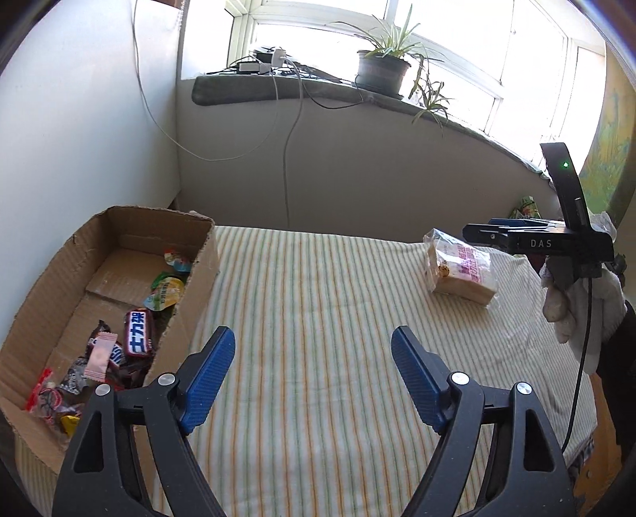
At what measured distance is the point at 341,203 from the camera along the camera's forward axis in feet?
2.166

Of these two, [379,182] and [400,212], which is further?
[400,212]

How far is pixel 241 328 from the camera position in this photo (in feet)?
0.694

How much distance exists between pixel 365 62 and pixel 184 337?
675 millimetres

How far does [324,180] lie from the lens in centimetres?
61.3

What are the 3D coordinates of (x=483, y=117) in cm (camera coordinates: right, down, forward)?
(113.6, -98.3, 111.3)

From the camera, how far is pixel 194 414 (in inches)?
2.44

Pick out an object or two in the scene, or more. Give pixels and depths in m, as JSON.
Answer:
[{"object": "jelly cup", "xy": [165, 292], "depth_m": 0.191}, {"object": "brown chocolate bar", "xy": [138, 334], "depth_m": 0.148}, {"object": "potted plant", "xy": [382, 68], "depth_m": 0.445}, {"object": "striped cloth", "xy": [318, 298], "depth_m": 0.252}, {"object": "open cardboard box", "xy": [119, 235], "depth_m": 0.236}]

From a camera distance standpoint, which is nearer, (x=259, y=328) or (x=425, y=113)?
(x=259, y=328)

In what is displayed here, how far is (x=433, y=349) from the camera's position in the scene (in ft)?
0.743

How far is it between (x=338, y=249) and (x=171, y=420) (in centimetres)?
27.9

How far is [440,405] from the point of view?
6.0 cm

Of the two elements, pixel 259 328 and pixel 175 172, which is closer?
pixel 259 328

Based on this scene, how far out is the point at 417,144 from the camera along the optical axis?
55.8 cm

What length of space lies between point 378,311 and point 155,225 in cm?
26.3

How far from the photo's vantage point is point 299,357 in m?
0.202

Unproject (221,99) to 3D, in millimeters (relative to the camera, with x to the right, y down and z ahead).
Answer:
(-217, -387, 449)

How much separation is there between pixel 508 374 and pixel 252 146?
0.662m
